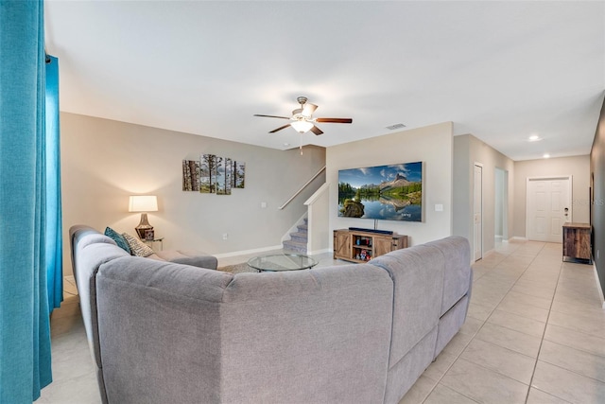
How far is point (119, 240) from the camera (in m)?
3.015
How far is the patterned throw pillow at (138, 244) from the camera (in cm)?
327.8
